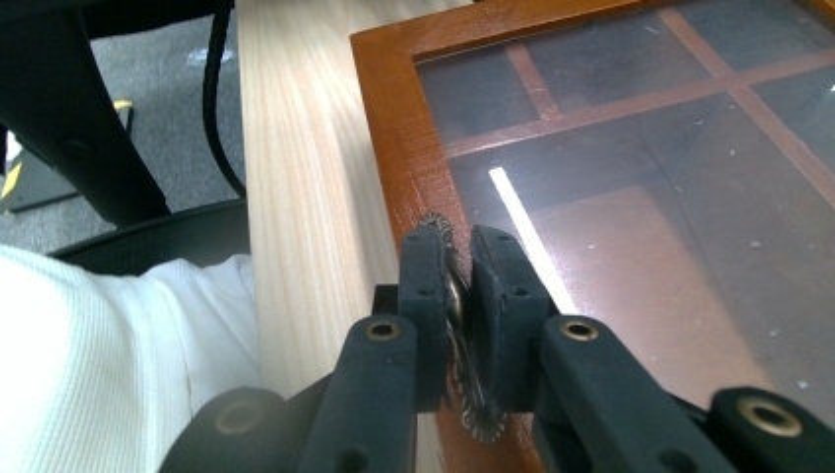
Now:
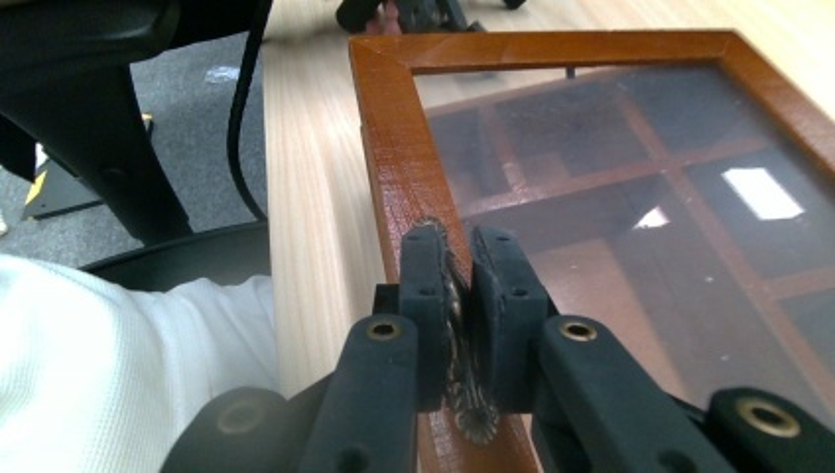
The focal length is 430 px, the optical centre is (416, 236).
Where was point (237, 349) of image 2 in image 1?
[218, 336]
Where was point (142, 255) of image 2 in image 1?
[114, 238]
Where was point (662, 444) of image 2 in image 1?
on the gripper
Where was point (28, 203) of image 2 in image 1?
[4, 197]
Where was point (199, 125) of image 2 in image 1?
[182, 110]
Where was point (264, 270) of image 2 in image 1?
[247, 251]
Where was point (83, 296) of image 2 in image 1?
[31, 279]
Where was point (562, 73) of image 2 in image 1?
out of view
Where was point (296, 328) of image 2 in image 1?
[281, 305]
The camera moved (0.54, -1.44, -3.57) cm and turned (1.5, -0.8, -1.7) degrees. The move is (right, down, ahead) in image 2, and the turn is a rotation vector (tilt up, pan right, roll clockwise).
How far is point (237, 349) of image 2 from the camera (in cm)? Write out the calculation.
Match in image 1: (218, 336)
Lens distortion: small
With the camera's turn undone = (218, 336) rotated by (-1.5, 0.8, 1.7) degrees = (221, 341)
Parallax in x = 221 - 237 = -16 px
Pixels from centre = 221 - 416 = -195 px
Depth = (focal length · move right - pixels from centre · move ahead) / parallax = (430 · 0.54 - (-195) · (-3.57)) / (-16) = (232.2 - 696.15) / (-16) = -463.95 / (-16) = 29.0 cm
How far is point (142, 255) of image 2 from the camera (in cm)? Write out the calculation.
Match in image 1: (114, 238)
Lens distortion: small
With the camera's turn undone = (114, 238) rotated by (-1.5, 0.8, 1.7) degrees = (123, 240)
Parallax in x = 123 - 142 = -19 px
Pixels from centre = 123 - 416 = -293 px
Depth = (focal length · move right - pixels from centre · move ahead) / parallax = (430 · 0.54 - (-293) · (-3.57)) / (-19) = (232.2 - 1046.01) / (-19) = -813.81 / (-19) = 42.8 cm
